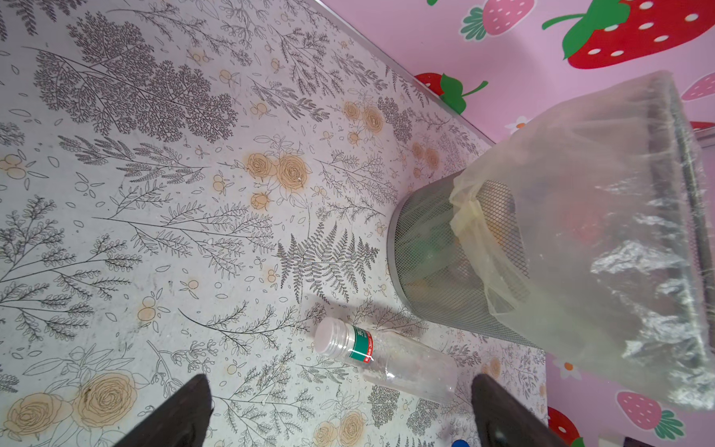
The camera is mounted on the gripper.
Is point x=115, y=223 more than 10 centimetres from where the picture was taken?
Answer:
Yes.
Which one's further back, point x=239, y=91 or point x=352, y=260?
Answer:
Point x=352, y=260.
Can you tell how much farther the camera is from point x=429, y=394 than from point x=33, y=128?
Answer:
13.5 centimetres.
What's the distance to point x=622, y=195 from the camera position?
Answer:
17.7 centimetres.
Estimate how far point x=239, y=91 lies from point x=429, y=394 in the physical scene.
Answer:
41.2 centimetres.
